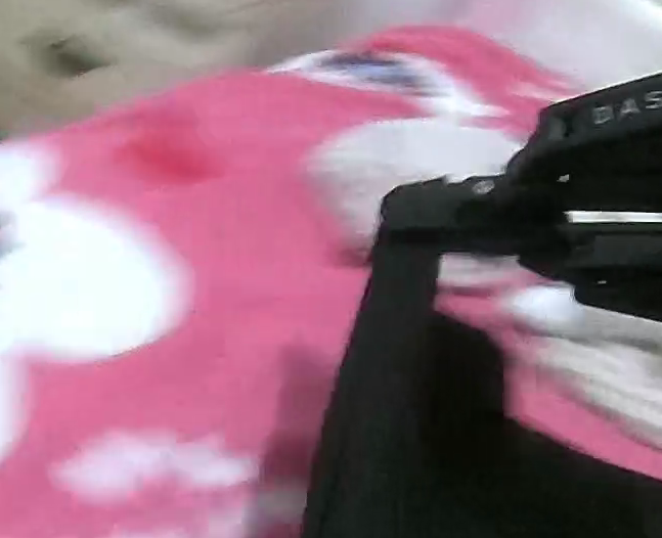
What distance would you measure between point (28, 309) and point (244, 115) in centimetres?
26.8

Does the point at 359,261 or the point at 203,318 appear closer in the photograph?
the point at 203,318

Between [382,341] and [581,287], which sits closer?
[382,341]

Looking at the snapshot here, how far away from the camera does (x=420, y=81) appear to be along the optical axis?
78.6cm

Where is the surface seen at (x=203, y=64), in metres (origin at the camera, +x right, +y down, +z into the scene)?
(-0.176, -0.294, 1.052)

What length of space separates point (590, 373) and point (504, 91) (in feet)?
1.934

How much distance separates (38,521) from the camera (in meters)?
0.194

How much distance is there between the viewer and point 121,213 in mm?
341

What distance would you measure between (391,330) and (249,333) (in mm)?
121

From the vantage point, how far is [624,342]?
432mm

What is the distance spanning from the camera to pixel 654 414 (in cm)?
40.1

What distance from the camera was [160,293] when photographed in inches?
12.03

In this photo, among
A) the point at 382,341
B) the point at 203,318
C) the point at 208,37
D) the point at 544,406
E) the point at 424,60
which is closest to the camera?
the point at 382,341

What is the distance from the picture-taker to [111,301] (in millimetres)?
288

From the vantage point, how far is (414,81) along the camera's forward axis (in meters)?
0.777

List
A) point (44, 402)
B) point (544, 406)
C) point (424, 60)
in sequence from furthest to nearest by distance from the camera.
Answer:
1. point (424, 60)
2. point (544, 406)
3. point (44, 402)

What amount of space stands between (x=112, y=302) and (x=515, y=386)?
200 millimetres

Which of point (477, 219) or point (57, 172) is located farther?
point (57, 172)

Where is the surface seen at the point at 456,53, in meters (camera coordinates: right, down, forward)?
(0.163, -0.288, 0.975)

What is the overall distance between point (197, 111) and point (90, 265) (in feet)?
0.645

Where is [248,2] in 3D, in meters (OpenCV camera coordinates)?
(-0.108, -0.367, 0.998)

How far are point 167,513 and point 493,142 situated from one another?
18.41 inches

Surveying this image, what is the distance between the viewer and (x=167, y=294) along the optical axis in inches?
12.10
